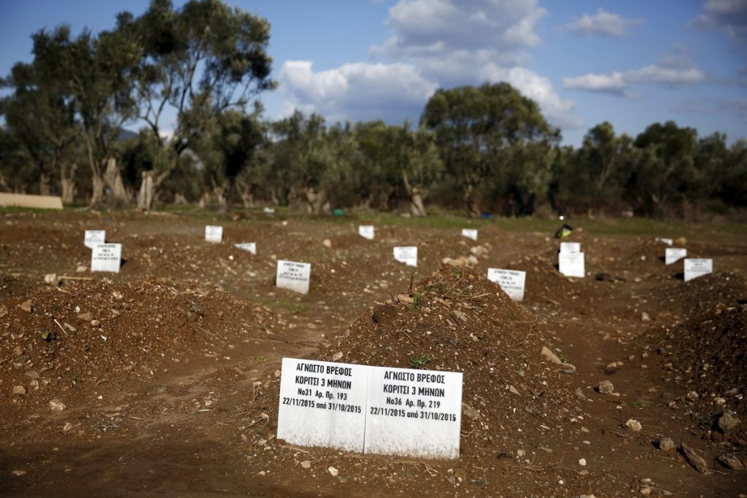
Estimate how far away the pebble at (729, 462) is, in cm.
573.4
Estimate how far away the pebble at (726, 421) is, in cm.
644.1
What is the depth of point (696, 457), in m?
5.789
